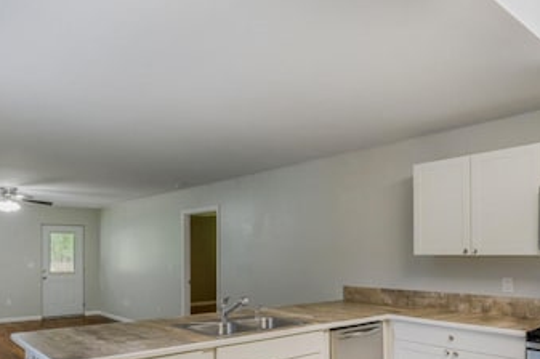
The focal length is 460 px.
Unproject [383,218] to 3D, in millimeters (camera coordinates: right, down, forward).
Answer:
(1020, 371, 4249)

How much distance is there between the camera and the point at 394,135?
404 centimetres

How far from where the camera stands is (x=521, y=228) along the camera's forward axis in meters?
3.12

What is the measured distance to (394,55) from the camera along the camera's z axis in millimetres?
2487

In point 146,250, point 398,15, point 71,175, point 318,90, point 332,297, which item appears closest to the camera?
point 398,15

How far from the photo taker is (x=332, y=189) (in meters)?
4.79

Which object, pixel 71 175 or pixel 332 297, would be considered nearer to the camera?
pixel 332 297

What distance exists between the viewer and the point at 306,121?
3587 mm

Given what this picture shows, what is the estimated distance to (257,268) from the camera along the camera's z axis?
562 cm

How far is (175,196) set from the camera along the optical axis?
727 centimetres

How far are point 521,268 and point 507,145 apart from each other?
3.00ft

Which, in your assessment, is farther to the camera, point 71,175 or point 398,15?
point 71,175

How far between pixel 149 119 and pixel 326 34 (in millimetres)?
1682

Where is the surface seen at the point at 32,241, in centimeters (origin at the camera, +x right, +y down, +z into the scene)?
(-465, 121, 871)

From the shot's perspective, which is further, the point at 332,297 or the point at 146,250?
the point at 146,250

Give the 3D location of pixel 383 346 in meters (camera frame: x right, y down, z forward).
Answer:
(0.85, 1.27, 3.42)

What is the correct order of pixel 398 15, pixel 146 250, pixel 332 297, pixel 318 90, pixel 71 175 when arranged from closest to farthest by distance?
pixel 398 15
pixel 318 90
pixel 332 297
pixel 71 175
pixel 146 250

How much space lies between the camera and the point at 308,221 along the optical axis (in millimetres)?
5003

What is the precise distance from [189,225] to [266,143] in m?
3.26

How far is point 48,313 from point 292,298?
19.8 feet

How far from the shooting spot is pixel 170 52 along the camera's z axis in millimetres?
2360

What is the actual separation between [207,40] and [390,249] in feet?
8.75

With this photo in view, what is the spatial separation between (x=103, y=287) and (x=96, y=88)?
744 cm
